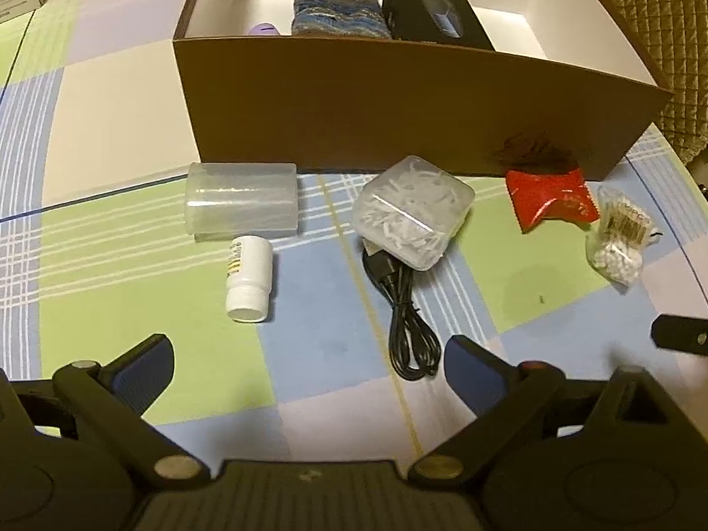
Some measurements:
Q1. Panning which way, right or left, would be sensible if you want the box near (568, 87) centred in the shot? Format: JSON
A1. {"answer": "right"}

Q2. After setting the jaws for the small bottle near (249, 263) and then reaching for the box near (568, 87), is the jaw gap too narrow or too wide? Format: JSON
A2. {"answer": "too narrow"}

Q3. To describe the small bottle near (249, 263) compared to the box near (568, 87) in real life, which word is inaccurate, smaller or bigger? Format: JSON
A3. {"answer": "bigger"}

